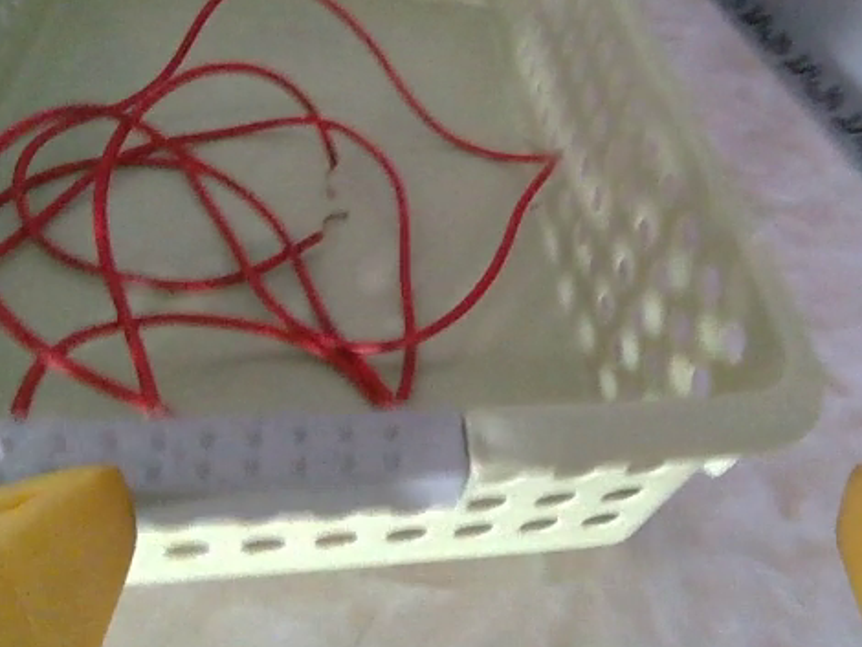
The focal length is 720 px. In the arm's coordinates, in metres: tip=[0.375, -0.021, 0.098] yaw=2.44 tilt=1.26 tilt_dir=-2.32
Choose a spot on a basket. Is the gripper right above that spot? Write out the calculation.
Basket: pixel (633, 356)
Where the gripper would land: below the picture
Error right in the picture ≈ 0.049 m
Error up in the picture ≈ 0.073 m
Picture right, in the arm's axes = (cos(yaw), sin(yaw)) = (cos(2.44), sin(2.44)) = (-0.764, 0.645)
Picture up, in the arm's axes = (-sin(yaw), cos(yaw)) = (-0.645, -0.764)
Move = error right * picture right + error up * picture up = 0.049 * (-0.764, 0.645) + 0.073 * (-0.645, -0.764) = (-0.085, -0.024) m
Goal = tip + move = (0.375, -0.021) + (-0.085, -0.024) = (0.290, -0.045) m
Distance to move = sqrt((-0.085)^2 + (-0.024)^2) = 0.088 m
Lined up (within 0.02 m)? 0.088 >= 0.02, so no
